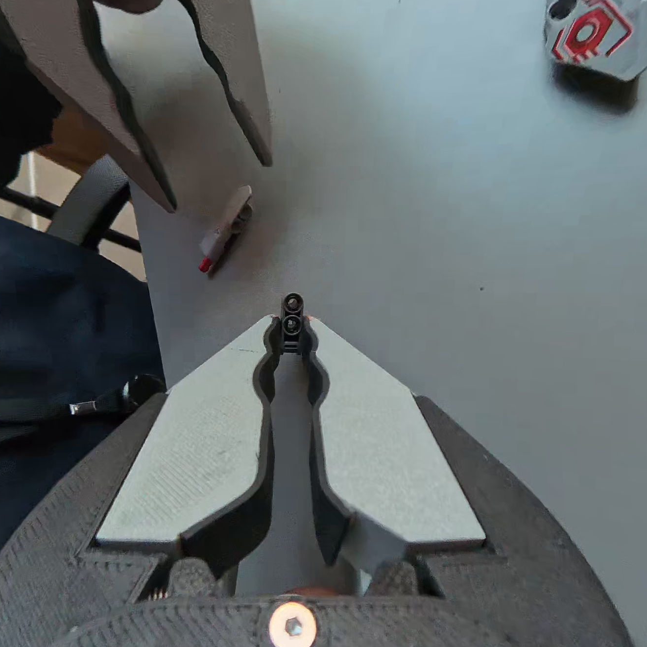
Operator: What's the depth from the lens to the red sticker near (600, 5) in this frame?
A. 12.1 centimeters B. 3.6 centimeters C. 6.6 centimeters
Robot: A.
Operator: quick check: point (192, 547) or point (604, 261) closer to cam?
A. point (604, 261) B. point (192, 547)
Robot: B.
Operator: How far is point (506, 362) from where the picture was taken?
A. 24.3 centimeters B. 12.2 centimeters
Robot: B.
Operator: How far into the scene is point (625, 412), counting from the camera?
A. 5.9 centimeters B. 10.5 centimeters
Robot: B.
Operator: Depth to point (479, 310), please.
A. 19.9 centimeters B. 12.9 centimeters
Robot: B.
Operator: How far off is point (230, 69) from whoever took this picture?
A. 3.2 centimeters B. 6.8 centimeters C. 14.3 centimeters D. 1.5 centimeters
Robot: C.
